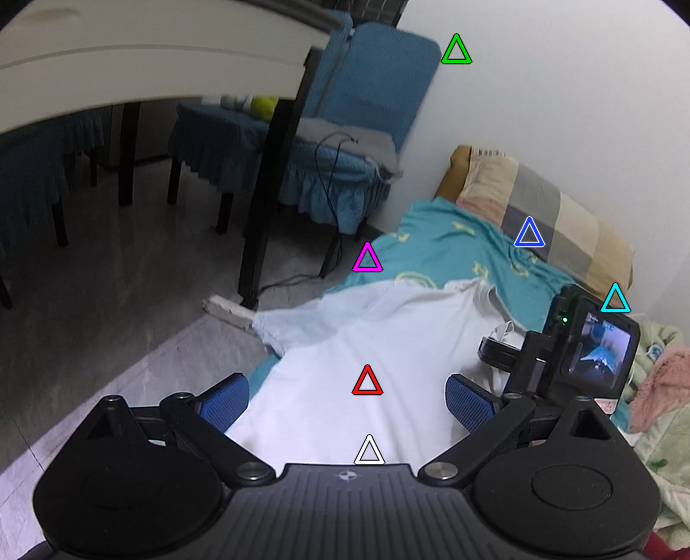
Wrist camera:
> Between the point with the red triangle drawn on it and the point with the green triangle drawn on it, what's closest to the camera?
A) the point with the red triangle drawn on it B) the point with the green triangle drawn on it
A
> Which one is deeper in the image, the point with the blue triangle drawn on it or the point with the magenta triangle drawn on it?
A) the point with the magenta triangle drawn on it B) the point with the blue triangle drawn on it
B
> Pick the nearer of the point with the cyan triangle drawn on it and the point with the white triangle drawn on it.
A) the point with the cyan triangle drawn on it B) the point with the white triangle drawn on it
B
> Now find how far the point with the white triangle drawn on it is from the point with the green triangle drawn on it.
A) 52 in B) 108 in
A
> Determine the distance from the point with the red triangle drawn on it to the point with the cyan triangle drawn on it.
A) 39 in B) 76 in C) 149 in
A
